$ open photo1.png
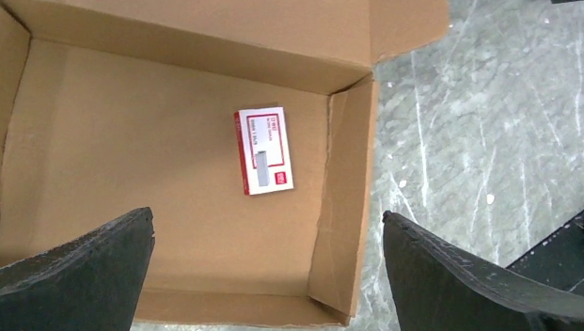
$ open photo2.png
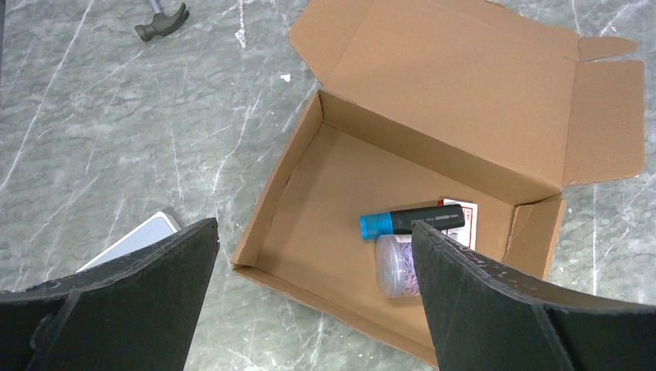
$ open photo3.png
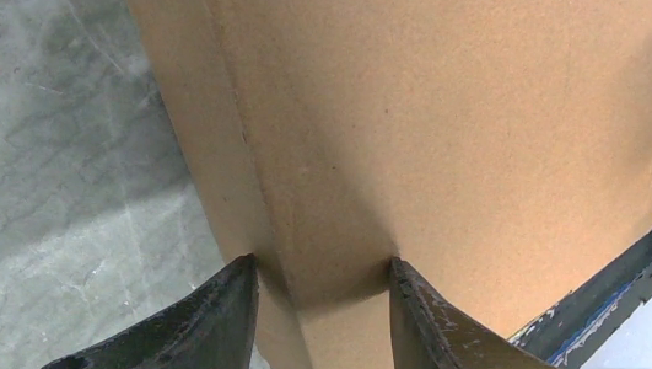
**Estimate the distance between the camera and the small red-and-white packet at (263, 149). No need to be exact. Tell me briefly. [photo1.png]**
About 33 cm from the camera.

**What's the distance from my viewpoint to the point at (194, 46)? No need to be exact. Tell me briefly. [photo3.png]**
Roughly 11 cm.

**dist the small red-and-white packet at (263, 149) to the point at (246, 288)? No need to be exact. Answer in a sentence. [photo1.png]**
It's about 11 cm.

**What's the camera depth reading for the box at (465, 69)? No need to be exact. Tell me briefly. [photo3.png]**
13 cm.

